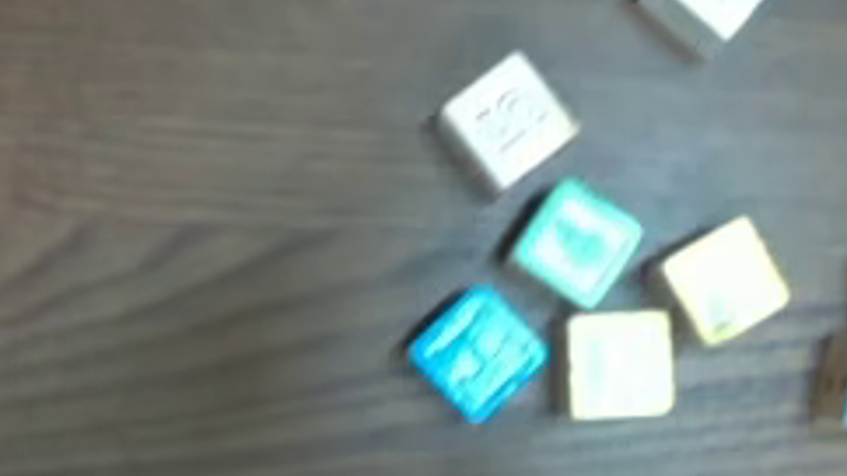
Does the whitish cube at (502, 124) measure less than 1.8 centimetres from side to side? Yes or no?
No
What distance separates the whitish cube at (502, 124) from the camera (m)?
0.333 metres
